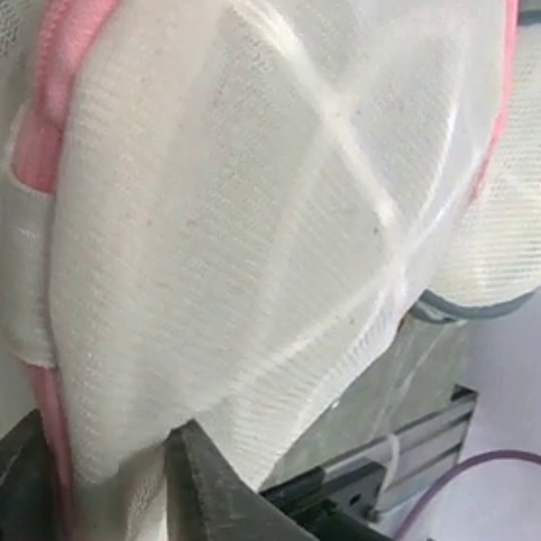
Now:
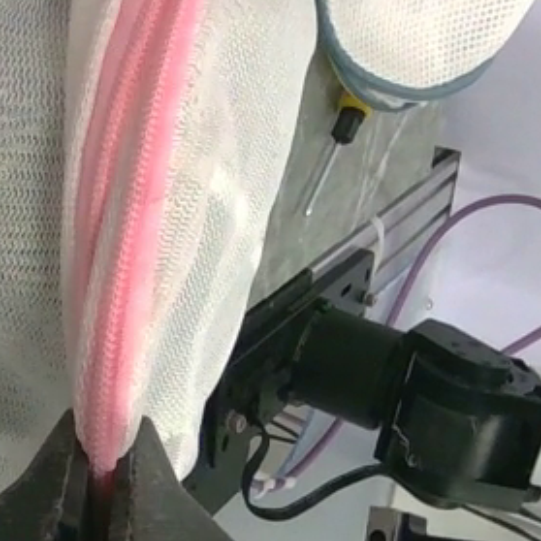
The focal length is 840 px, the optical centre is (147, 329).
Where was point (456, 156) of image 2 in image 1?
[474, 396]
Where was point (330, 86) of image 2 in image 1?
hidden
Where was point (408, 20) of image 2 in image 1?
[457, 240]
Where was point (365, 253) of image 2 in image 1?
[377, 467]
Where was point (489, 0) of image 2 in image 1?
[535, 239]
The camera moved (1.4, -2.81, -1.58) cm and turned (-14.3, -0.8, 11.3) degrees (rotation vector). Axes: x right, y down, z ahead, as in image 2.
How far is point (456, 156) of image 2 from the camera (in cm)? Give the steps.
In image 1: (474, 396)
Lens distortion: small
Corrected for the turn = (474, 396) rotated by (14.3, 0.8, -11.3) degrees = (481, 117)
Disparity in y = 117 − 156 = -39 px
Pixels from centre = 117 − 329 = -212 px
Depth = (focal length × move down − pixels from centre × move ahead) ÷ disparity = (840 × (-2.81) − (-212) × (-1.58)) ÷ (-39) = (-2360.4 − 334.96) ÷ (-39) = -2695.36 ÷ (-39) = 69.1 cm
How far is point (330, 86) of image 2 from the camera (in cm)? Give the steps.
In image 1: hidden, so can't triangulate
Estimated depth ≈ 45.6 cm
